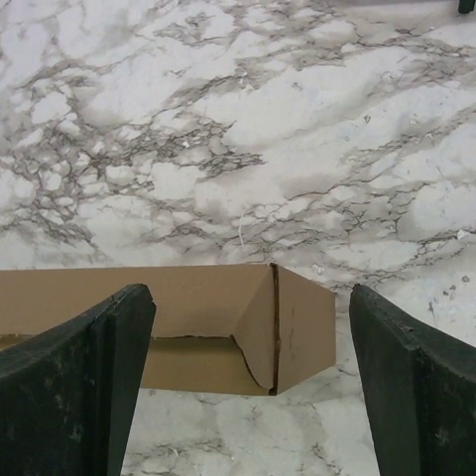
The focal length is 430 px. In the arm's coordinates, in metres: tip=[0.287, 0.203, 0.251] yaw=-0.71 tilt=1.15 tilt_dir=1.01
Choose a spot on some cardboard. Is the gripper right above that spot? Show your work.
Cardboard: at (242, 334)
Where the gripper would land: (348, 328)
Error right in the picture ~ -0.015 m
Error up in the picture ~ -0.012 m
Picture right, in the arm's axes = (cos(yaw), sin(yaw)) = (cos(-0.71), sin(-0.71)) = (0.758, -0.652)
Picture up, in the arm's axes = (-sin(yaw), cos(yaw)) = (0.652, 0.758)
Move = error right * picture right + error up * picture up = -0.015 * (0.758, -0.652) + (-0.012) * (0.652, 0.758) = (-0.019, 0.001) m
Target = tip + move = (0.287, 0.203) + (-0.019, 0.001) = (0.268, 0.204) m
Distance to move = sqrt((-0.019)**2 + 0.001**2) = 0.019 m
Lined up (within 0.02 m)? 0.019 < 0.02, so yes
